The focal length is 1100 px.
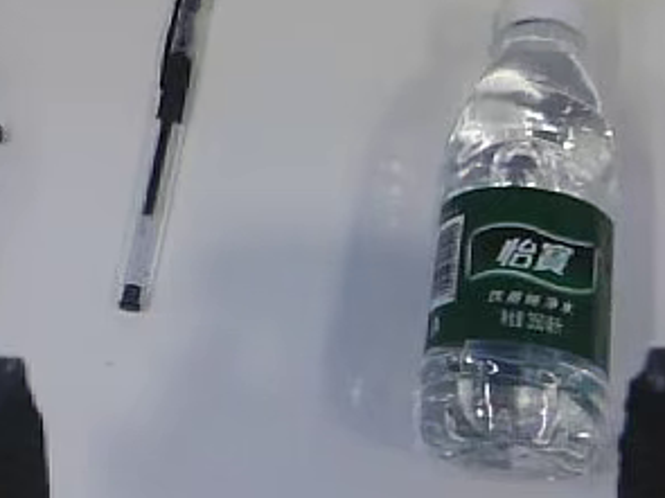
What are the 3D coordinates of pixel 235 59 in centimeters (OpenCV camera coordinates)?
(-4.2, -8.1, 46.9)

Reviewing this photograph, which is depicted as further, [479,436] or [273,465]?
[273,465]

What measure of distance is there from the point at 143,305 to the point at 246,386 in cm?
5.4

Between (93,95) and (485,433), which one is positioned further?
(93,95)

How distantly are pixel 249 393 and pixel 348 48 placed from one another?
0.497 feet

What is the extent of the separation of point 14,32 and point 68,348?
6.16 inches

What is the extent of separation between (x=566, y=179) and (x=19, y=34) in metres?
0.27

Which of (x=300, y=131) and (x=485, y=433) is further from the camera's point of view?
(x=300, y=131)

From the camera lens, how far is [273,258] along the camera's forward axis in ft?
1.41

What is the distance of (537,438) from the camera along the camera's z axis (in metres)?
0.34

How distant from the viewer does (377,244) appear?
42.5 cm

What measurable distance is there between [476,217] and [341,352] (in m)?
0.08

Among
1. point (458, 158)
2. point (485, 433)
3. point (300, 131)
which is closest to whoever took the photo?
point (485, 433)

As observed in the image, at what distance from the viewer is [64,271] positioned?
443 mm

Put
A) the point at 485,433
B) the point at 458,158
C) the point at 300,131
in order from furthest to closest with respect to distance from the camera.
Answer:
the point at 300,131
the point at 458,158
the point at 485,433

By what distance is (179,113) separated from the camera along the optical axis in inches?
18.06

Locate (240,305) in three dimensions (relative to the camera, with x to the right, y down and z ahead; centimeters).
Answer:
(-3.5, 2.1, 42.5)

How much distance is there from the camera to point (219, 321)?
424 millimetres

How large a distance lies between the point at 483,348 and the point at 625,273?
0.09m

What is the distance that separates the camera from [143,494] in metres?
0.40

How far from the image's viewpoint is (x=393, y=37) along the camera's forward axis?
46.1 cm

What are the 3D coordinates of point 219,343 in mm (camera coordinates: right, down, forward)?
(-42, 35, 420)

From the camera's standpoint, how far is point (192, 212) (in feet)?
1.46
